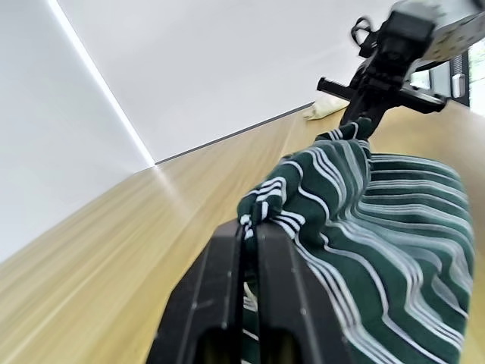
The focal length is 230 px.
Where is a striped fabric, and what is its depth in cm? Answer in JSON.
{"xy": [367, 254], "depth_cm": 12.3}
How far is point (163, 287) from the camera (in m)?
0.26
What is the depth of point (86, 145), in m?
0.76
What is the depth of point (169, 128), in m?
0.92
